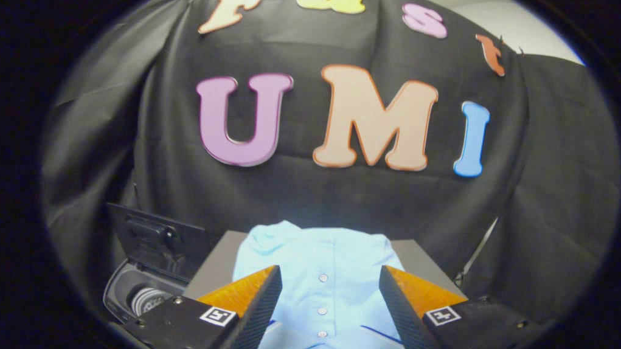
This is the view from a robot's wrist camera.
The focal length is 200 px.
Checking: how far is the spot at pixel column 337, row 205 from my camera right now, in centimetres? 57.6
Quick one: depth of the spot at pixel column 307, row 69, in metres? 0.454
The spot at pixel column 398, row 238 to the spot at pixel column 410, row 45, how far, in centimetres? 73.4
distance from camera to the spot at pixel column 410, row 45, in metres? 0.424
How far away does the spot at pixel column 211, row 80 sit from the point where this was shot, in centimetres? 48.8
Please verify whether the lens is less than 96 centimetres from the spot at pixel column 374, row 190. Yep
